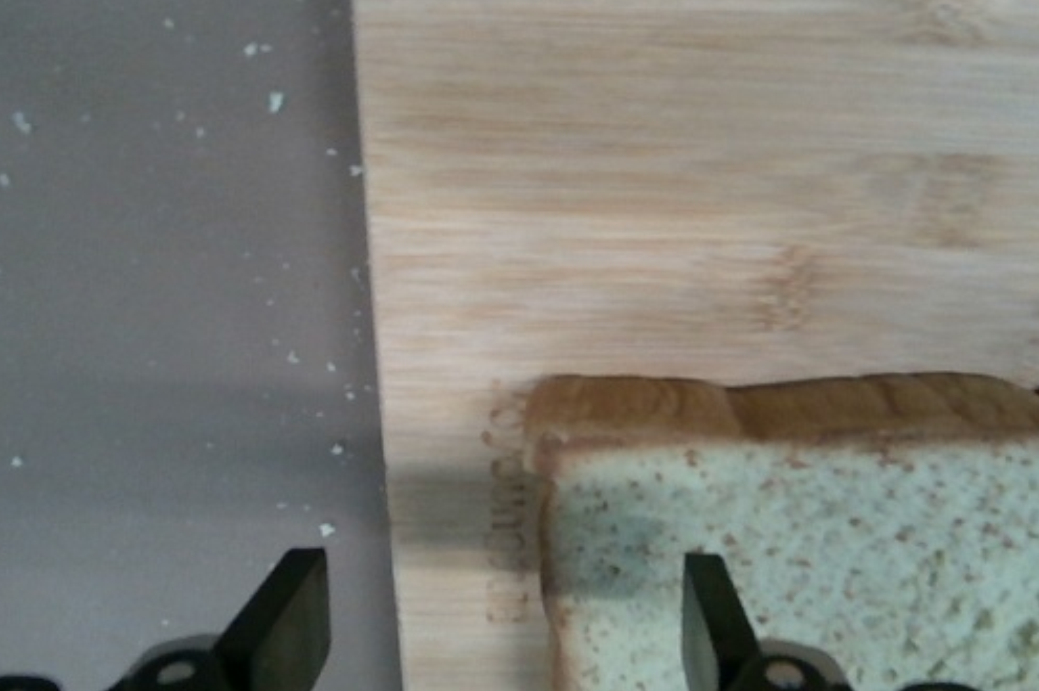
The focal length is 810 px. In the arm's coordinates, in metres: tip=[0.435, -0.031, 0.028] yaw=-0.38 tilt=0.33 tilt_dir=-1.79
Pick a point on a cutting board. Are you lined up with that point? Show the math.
Cutting board: at (669, 151)
Spot straight below the gripper: (510, 521)
Gap right in the picture ≈ 0.030 m
Gap up in the picture ≈ 0.085 m
Picture right, in the arm's axes = (cos(yaw), sin(yaw)) = (cos(-0.38), sin(-0.38)) = (0.929, -0.371)
Picture up, in the arm's axes = (-sin(yaw), cos(yaw)) = (0.371, 0.929)
Move = gap right · picture right + gap up · picture up = 0.030 · (0.929, -0.371) + 0.085 · (0.371, 0.929) = (0.059, 0.068) m
Target = tip + move = (0.435, -0.031) + (0.059, 0.068) = (0.494, 0.037) m
Distance to move = √(0.059² + 0.068²) = 0.090 m
Lined up (within 0.02 m)? 0.090 ≥ 0.02, so no
